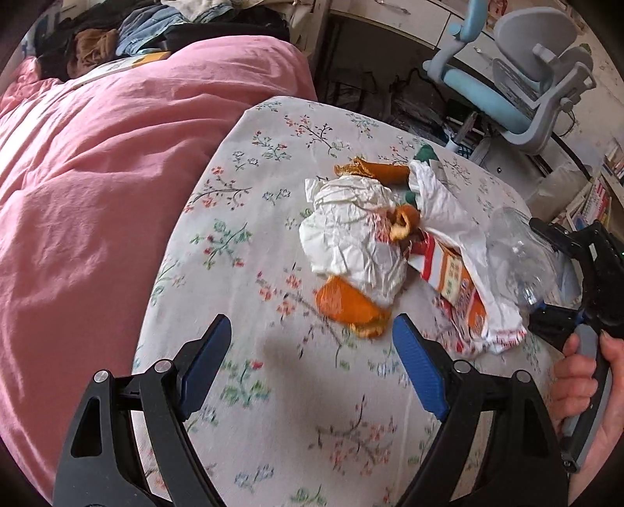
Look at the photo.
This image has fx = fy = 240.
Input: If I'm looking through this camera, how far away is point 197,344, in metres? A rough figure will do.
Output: 0.08 metres
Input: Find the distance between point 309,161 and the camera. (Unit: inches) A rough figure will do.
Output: 9 inches
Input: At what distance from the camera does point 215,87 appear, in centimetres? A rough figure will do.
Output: 22 centimetres
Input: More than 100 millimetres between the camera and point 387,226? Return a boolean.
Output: true
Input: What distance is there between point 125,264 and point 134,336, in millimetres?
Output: 50 millimetres
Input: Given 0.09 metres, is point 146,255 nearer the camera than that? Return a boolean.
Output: false
